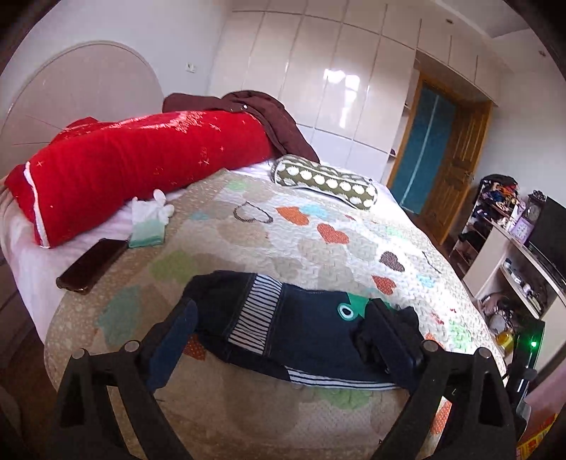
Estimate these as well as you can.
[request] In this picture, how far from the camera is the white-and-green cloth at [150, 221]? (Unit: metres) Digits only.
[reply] 0.376
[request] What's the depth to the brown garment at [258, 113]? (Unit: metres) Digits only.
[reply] 0.850
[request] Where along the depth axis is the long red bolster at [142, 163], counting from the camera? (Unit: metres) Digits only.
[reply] 0.393
